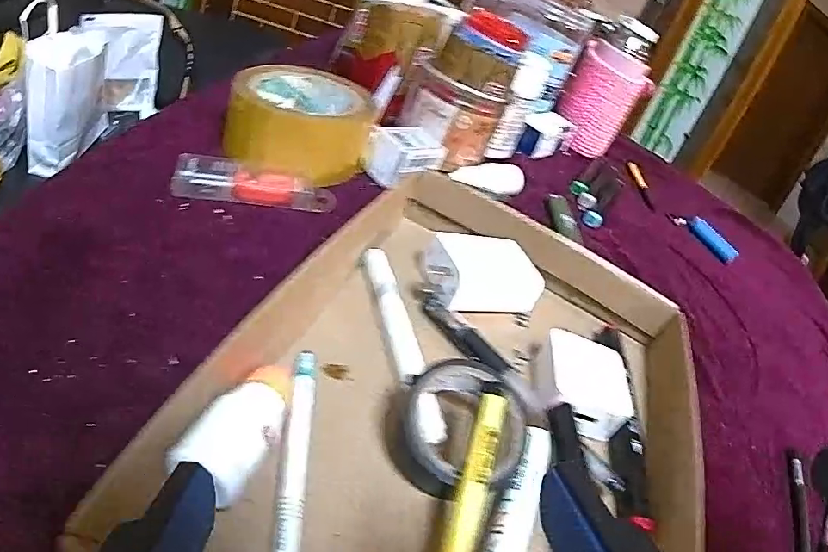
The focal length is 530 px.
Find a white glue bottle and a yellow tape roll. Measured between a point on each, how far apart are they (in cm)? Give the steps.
White glue bottle: pixel (231, 436), depth ~ 17.7 cm
Yellow tape roll: pixel (296, 121), depth ~ 32.1 cm
Offset across the image ~ 17.0 cm
Depth offset = 32.1 - 17.7 = 14.4 cm
Straight-line distance = sqrt(offset across the image**2 + depth offset**2) = sqrt(17.0**2 + 14.4**2) = 22.3 cm
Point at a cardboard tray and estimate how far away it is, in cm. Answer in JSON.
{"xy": [683, 401], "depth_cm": 25.4}
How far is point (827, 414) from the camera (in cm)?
39.3
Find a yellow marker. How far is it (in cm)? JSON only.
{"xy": [468, 496], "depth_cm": 18.6}
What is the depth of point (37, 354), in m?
0.199
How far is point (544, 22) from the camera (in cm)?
47.0
